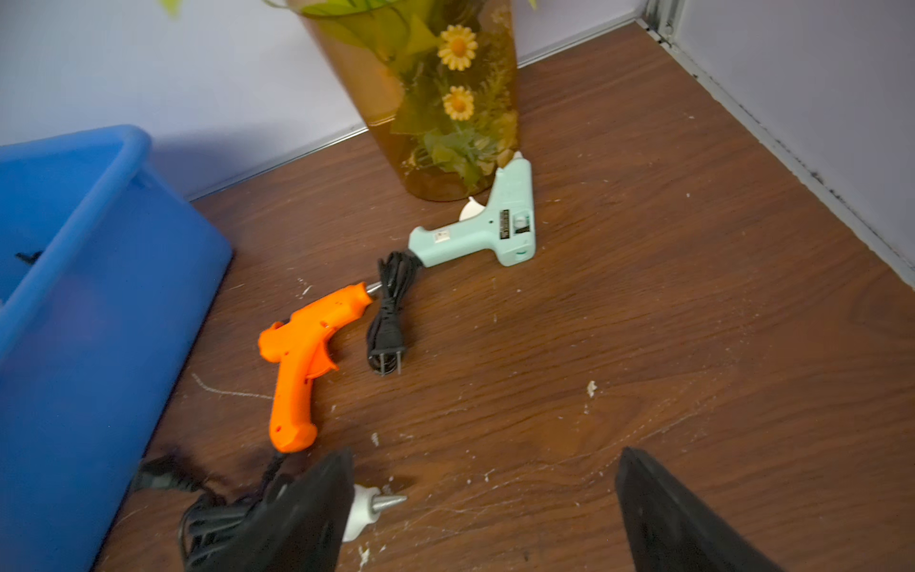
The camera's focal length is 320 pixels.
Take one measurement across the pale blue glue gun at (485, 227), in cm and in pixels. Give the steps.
Real size ≈ 7.4 cm
Endpoints: (467, 203), (513, 264)
Apparent size = √((513 − 467)² + (264 − 203)²) = 76 px
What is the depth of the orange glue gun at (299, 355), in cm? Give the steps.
Real size ≈ 7.8 cm
Endpoints: (258, 338), (335, 370)
Apparent size = √((335 − 258)² + (370 − 338)²) = 83 px
Depth = focal length × real size / apparent size = 320 × 7.8 / 83 = 30.1 cm
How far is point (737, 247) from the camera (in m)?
0.258
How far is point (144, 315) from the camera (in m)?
0.275
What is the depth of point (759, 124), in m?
0.337
